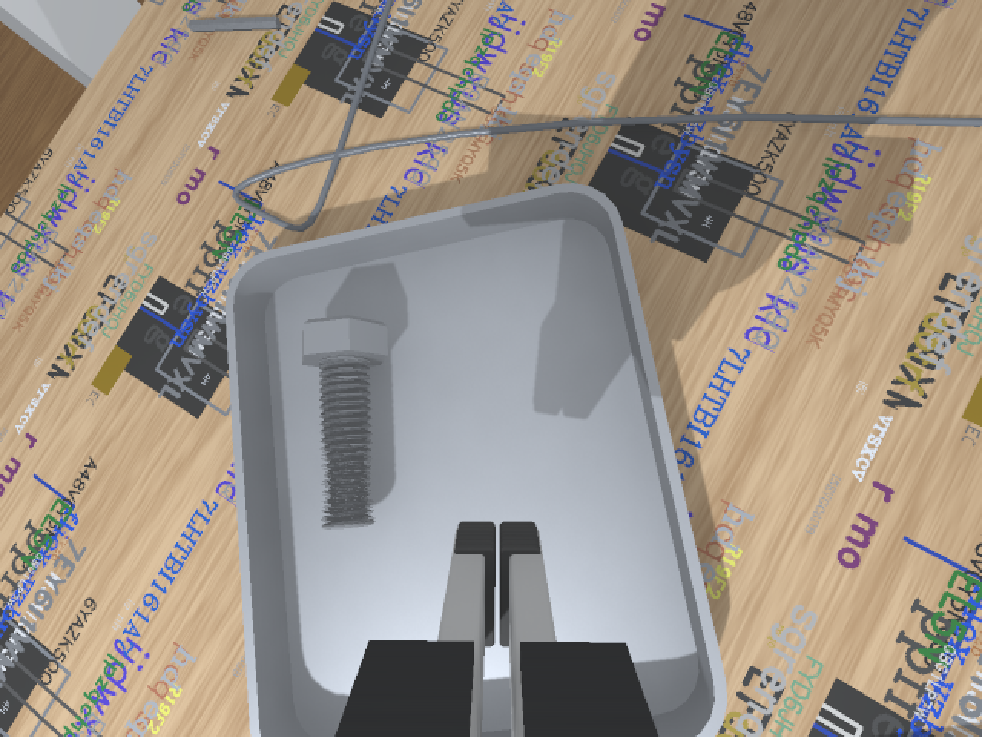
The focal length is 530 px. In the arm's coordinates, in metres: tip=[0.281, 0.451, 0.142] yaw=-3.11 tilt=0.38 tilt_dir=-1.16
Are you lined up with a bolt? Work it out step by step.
Bolt: pixel (346, 409)
Spot straight below the gripper: (521, 535)
Gap right in the picture ≈ -0.064 m
Gap up in the picture ≈ 0.047 m
Picture right, in the arm's axes = (cos(yaw), sin(yaw)) = (cos(-3.11), sin(-3.11)) = (-1.000, -0.032)
Picture up, in the arm's axes = (-sin(yaw), cos(yaw)) = (0.032, -1.000)
Move = gap right × picture right + gap up × picture up = -0.064 × (-1.000, -0.032) + 0.047 × (0.032, -1.000) = (0.066, -0.045) m
Target = tip + move = (0.281, 0.451) + (0.066, -0.045) = (0.347, 0.406) m
Length of the move = √(0.066² + (-0.045)²) = 0.080 m
Lined up (within 0.02 m)? 0.080 ≥ 0.02, so no
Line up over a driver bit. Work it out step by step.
Driver bit: pixel (235, 25)
Spot straight below the gripper: (521, 535)
Gap right in the picture ≈ -0.143 m
Gap up in the picture ≈ 0.245 m
Picture right, in the arm's axes = (cos(yaw), sin(yaw)) = (cos(-3.11), sin(-3.11)) = (-1.000, -0.032)
Picture up, in the arm's axes = (-sin(yaw), cos(yaw)) = (0.032, -1.000)
Move = gap right × picture right + gap up × picture up = -0.143 × (-1.000, -0.032) + 0.245 × (0.032, -1.000) = (0.151, -0.240) m
Target = tip + move = (0.281, 0.451) + (0.151, -0.240) = (0.432, 0.211) m
Length of the move = √(0.151² + (-0.240)²) = 0.284 m
Lined up before the move (within 0.02 m)? 0.284 ≥ 0.02, so no
